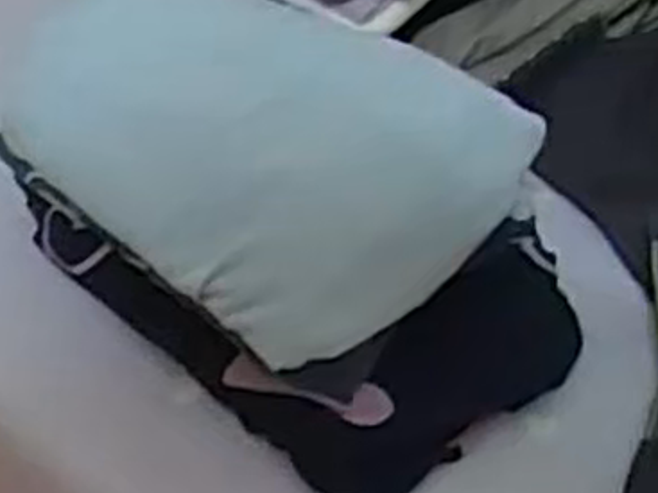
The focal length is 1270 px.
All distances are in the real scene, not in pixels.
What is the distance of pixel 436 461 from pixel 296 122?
141 millimetres

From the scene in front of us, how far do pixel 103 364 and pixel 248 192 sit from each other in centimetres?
11.9

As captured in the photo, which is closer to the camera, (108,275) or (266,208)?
(266,208)

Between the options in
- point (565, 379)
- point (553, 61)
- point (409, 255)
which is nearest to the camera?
point (409, 255)

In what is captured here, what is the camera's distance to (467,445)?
1.661ft

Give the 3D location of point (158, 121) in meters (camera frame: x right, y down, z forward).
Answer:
(-0.070, -0.052, 0.520)

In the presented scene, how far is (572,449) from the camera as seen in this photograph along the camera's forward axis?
51.3 cm

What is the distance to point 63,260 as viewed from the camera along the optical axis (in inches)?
22.42

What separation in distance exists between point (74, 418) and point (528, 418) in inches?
7.44

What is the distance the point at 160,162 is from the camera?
51.1cm

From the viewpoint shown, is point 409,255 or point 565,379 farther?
point 565,379

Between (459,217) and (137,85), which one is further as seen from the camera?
(137,85)

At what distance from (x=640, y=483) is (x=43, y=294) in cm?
26.9

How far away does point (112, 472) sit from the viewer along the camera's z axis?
519mm

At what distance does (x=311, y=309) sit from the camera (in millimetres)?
461

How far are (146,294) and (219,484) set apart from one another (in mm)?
88

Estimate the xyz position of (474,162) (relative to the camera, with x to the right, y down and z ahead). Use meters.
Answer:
(0.055, -0.032, 0.488)

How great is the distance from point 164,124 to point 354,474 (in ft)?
0.524

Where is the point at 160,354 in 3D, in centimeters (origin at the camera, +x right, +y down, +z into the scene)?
(-7.2, 4.6, 53.9)

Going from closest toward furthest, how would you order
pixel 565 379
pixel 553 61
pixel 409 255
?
pixel 409 255 < pixel 565 379 < pixel 553 61

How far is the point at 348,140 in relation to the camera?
490 millimetres

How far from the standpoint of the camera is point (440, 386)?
507 millimetres

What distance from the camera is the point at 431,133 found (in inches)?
19.41
